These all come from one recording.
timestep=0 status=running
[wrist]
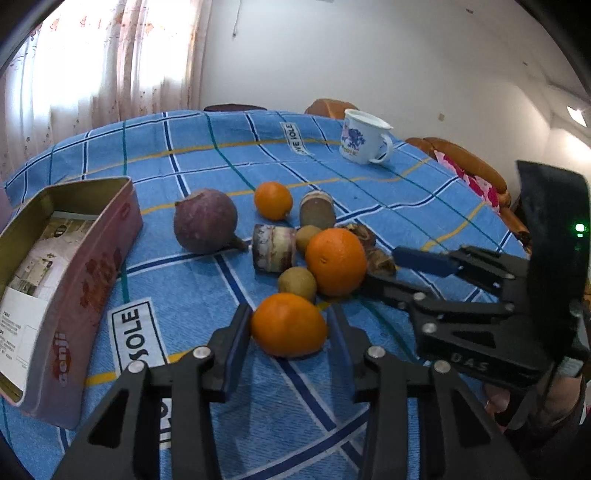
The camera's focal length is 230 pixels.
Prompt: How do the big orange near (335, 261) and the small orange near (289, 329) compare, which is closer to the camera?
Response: The small orange.

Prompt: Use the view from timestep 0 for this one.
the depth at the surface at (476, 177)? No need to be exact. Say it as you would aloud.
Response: Two thousand fifty-five millimetres.

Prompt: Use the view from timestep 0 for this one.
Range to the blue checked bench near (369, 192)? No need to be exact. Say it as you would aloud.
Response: Three hundred four millimetres.

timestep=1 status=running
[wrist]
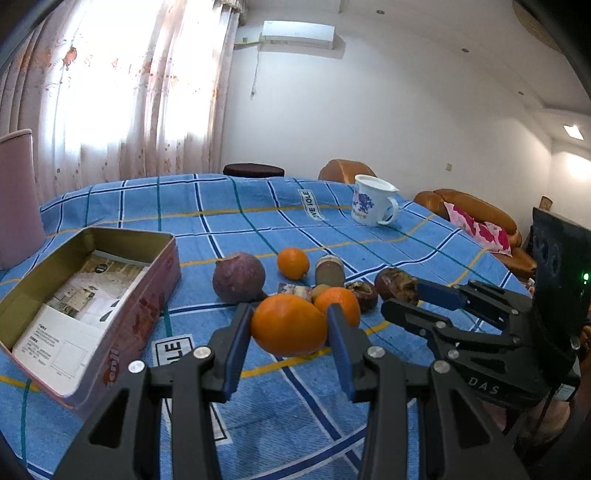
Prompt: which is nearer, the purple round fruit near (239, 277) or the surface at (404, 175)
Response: The purple round fruit near (239, 277).

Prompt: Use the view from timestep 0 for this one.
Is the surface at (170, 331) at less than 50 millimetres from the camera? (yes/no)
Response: No.

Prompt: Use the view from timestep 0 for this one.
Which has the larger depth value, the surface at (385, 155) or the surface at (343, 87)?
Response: The surface at (343, 87).

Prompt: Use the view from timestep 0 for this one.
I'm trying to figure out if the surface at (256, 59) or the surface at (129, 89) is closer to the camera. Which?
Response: The surface at (129, 89).

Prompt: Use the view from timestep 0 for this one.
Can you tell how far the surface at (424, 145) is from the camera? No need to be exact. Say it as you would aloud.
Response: Two thousand eleven millimetres.

